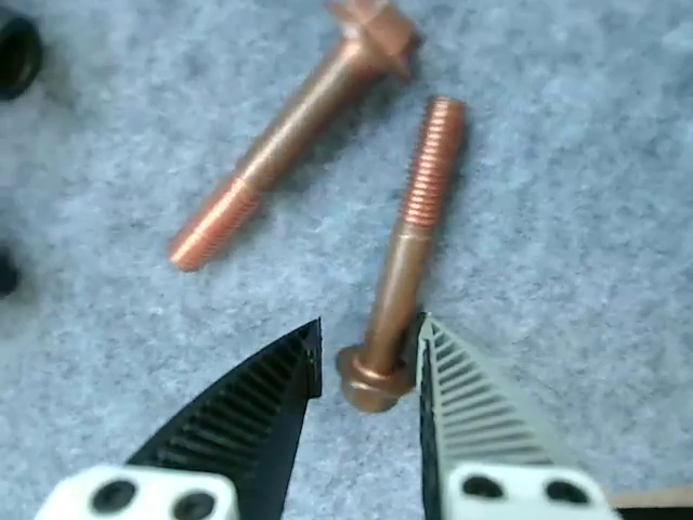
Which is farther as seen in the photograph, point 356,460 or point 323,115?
point 356,460

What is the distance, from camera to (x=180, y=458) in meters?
0.081

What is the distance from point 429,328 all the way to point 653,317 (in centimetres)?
5.8

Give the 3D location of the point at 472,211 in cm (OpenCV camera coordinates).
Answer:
(3.1, -1.0, 11.2)

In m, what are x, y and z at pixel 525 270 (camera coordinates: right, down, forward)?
(0.045, 0.004, 0.118)

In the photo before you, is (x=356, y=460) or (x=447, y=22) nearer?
(x=447, y=22)

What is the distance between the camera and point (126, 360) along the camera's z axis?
13.3cm

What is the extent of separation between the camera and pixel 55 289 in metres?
0.123

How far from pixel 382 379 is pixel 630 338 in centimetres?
6.5

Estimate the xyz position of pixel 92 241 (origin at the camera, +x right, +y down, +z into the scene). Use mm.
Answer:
(-58, -3, 117)

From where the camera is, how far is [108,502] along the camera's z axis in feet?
0.230

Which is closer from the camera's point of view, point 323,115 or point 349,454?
point 323,115

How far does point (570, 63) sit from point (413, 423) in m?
0.098

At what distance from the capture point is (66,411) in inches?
5.54

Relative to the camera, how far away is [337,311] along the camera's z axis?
0.409 feet

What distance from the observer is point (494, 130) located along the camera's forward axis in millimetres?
105

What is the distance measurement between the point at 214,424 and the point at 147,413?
0.061m

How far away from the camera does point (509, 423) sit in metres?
0.088

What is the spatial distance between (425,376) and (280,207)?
0.162 ft

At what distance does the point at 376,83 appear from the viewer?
0.101 m
